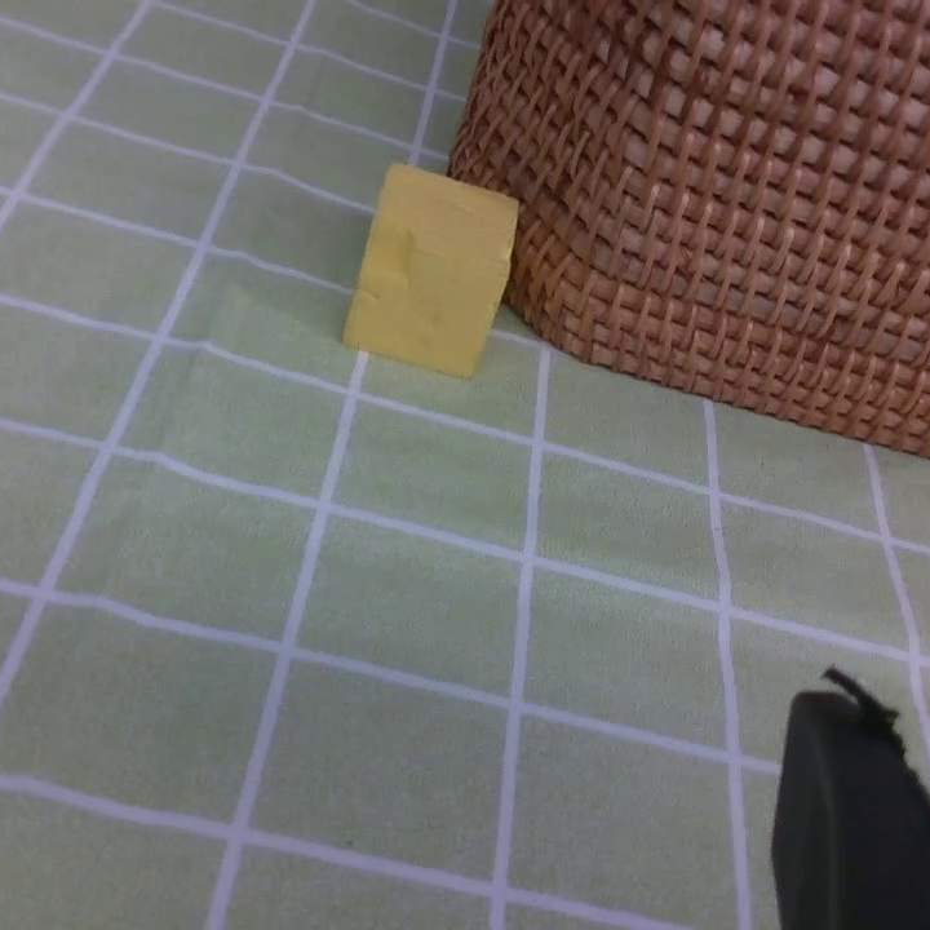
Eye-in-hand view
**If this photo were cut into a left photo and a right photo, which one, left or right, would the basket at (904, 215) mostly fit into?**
right

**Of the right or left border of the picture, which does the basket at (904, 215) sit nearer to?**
right

